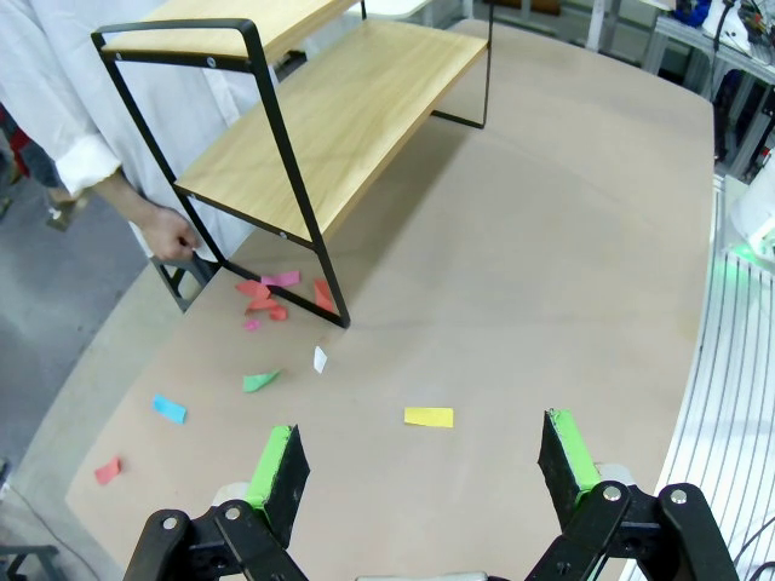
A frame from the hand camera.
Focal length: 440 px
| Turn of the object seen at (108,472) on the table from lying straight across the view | 33° |
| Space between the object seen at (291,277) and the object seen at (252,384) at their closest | 11.7 cm |
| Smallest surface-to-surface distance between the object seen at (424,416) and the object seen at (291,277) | 21.2 cm |
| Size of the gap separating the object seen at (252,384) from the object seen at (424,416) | 14.7 cm |
